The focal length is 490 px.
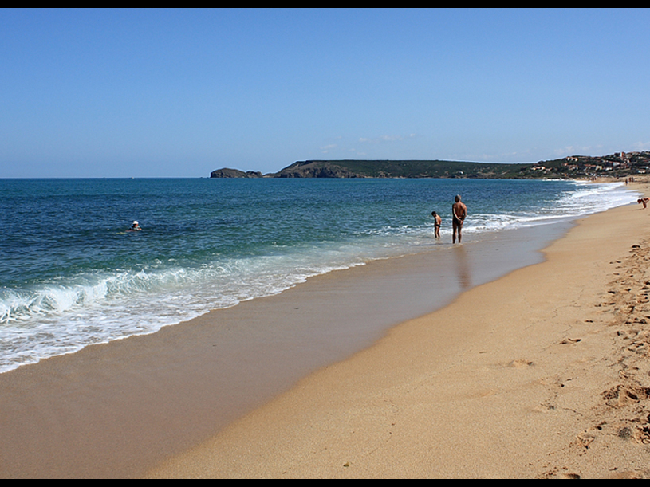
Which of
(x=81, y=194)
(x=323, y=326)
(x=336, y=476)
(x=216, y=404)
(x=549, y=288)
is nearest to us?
(x=336, y=476)

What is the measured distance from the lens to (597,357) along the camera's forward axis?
4.97m

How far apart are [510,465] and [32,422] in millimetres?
3921

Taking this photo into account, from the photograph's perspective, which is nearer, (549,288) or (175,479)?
(175,479)

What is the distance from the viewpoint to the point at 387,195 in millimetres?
66125

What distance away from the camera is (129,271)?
39.2ft

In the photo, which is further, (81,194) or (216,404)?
(81,194)

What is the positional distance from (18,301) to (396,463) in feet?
26.3

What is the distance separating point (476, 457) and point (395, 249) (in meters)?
12.4

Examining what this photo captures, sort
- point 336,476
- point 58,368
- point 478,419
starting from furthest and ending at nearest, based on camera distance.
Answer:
point 58,368 > point 478,419 > point 336,476

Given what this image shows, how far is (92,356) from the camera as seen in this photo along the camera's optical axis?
5.99m

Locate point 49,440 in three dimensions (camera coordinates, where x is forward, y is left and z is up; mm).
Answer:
(3920, 2271, -1622)

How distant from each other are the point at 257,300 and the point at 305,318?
1572mm

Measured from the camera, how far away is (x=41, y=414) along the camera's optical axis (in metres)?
4.39

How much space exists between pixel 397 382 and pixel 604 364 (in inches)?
74.4

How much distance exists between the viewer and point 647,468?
304 centimetres

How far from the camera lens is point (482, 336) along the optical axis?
6260 millimetres

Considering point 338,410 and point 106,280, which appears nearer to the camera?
point 338,410

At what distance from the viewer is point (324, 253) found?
1501 cm

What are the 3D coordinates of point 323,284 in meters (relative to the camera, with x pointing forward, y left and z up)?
(10.26, 0.04, -0.86)

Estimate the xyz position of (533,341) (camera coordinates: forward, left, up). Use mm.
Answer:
(5787, -2367, -1116)

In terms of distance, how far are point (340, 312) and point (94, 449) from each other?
4.76m

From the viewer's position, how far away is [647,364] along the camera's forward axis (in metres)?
4.58
